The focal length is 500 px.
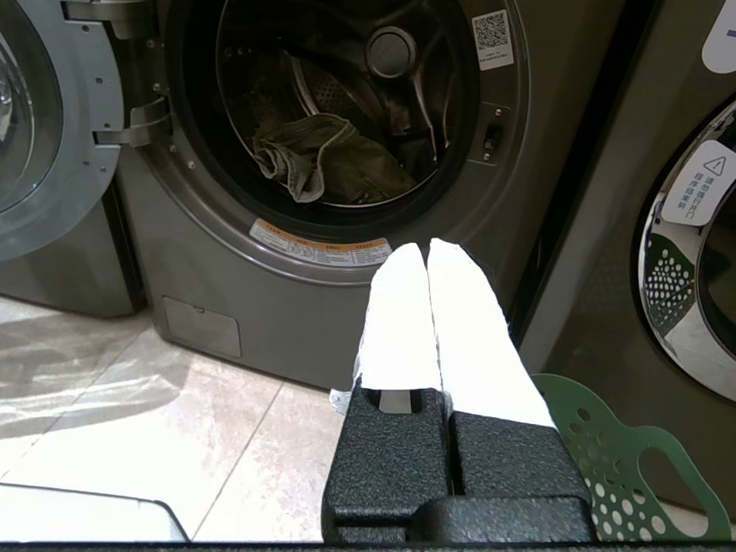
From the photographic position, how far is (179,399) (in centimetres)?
95.9

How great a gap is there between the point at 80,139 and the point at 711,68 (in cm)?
75.6

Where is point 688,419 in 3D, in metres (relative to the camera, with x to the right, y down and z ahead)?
(0.489, 0.219, 0.734)

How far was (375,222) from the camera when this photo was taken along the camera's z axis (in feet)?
2.58

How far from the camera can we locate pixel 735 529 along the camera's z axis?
0.84 meters

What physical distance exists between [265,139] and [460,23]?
1.240ft

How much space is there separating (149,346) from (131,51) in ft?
1.98

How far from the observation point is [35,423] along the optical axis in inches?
35.33

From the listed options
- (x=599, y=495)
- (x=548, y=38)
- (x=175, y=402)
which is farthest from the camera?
(x=175, y=402)

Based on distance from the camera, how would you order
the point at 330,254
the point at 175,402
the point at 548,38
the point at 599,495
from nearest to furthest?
the point at 548,38
the point at 599,495
the point at 330,254
the point at 175,402

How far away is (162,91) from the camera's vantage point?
0.73 metres

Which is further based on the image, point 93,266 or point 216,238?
point 93,266

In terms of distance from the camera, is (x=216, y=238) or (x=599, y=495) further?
(x=216, y=238)

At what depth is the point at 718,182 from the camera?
0.53 metres

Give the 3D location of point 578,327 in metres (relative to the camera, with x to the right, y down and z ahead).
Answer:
(0.313, 0.076, 0.727)

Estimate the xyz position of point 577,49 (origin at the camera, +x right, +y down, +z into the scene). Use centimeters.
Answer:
(22.7, -24.5, 52.7)

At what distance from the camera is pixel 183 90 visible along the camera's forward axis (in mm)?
725

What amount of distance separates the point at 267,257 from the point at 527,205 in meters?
0.42

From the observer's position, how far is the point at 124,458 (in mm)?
860

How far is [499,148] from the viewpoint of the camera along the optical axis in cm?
64.8

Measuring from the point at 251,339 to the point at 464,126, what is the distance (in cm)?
55.9

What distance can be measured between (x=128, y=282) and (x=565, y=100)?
89.1 centimetres
